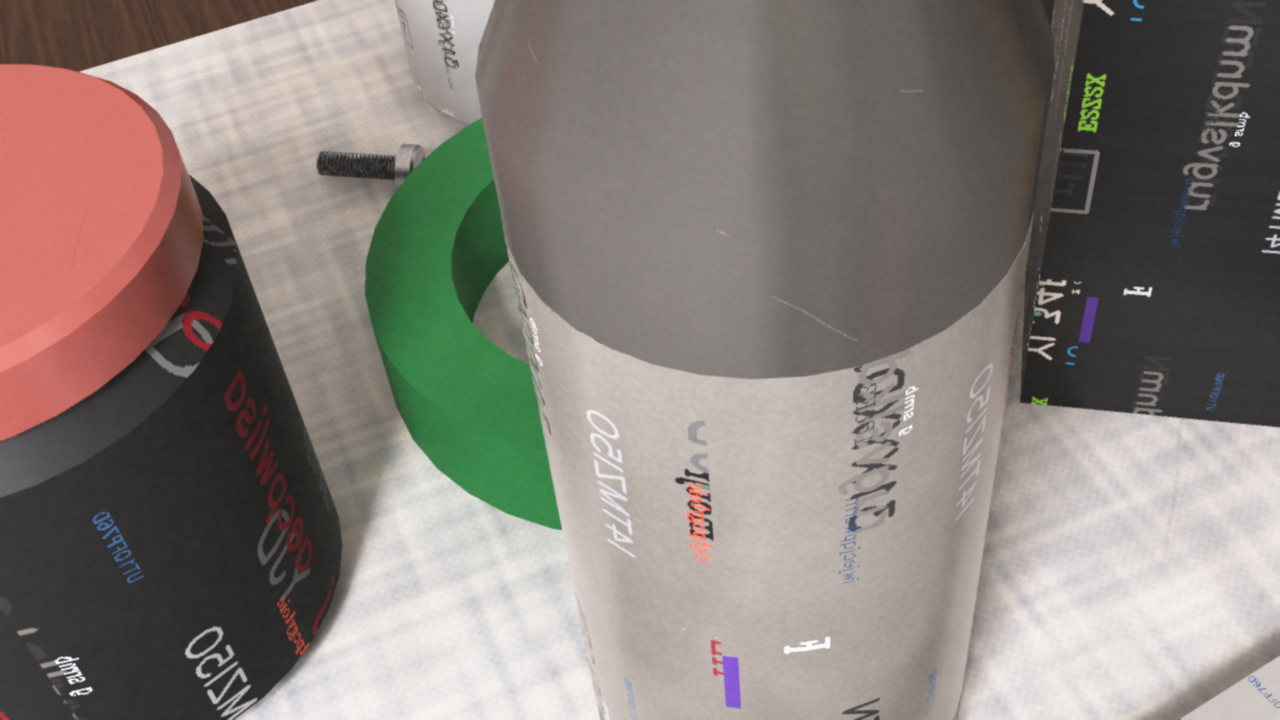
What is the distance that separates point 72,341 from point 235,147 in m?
0.185

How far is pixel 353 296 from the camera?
1.110ft

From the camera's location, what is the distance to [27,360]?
0.647 feet

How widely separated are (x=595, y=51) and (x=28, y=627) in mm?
138

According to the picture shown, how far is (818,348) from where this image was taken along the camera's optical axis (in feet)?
0.506

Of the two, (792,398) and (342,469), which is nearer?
(792,398)

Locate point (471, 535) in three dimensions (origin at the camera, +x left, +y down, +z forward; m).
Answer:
(0.032, 0.033, 0.292)

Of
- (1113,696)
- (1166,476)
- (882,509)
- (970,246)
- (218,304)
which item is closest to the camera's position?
(970,246)

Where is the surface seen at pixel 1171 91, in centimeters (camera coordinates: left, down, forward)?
(-8.4, -4.2, 24.2)

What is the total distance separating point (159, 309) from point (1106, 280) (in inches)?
6.39

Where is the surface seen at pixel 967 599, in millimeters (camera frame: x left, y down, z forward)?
(-46, 34, 214)

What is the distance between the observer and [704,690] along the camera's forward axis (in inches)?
8.15

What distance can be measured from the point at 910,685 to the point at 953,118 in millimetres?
98

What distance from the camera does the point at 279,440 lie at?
0.248 metres

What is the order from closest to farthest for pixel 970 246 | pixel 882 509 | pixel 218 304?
pixel 970 246 → pixel 882 509 → pixel 218 304

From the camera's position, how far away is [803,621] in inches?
7.51

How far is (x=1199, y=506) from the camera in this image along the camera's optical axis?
11.14 inches

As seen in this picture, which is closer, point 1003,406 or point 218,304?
point 1003,406

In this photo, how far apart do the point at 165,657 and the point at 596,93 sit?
0.141 meters

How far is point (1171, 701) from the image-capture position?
0.257m

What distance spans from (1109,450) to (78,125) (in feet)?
0.632

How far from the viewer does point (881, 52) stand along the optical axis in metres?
0.138
